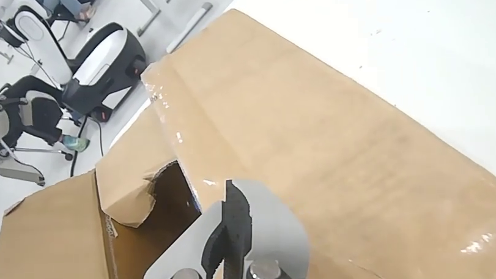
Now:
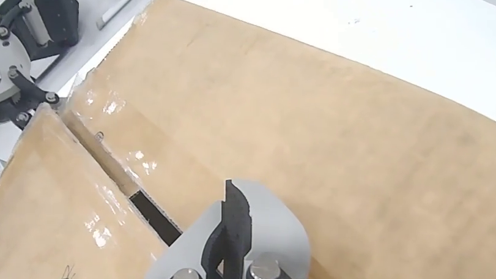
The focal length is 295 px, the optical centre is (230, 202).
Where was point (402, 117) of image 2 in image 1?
[364, 112]
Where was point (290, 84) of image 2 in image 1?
[289, 96]
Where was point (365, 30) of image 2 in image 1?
[387, 39]
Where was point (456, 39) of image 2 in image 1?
[473, 36]
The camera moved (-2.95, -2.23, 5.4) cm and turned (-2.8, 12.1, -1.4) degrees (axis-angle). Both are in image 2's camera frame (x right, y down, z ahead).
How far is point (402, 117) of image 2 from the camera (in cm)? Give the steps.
In image 1: (364, 112)
Lens distortion: too large to triangulate
Depth ≈ 11.8 cm
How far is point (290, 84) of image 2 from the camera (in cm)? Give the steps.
In image 1: (289, 96)
Lens distortion: small
Without the rotation = (289, 96) rotated by (2.8, -12.1, 1.4) degrees = (229, 82)
Shift in x = 229 − 290 = -61 px
Pixels from centre = 229 − 230 = -1 px
Depth = (focal length × move right − pixels from centre × move ahead) ÷ shift = (295 × (-2.95) − (-1) × 5.4) ÷ (-61) = (-870.25 − (-5.4)) ÷ (-61) = -864.85 ÷ (-61) = 14.2 cm
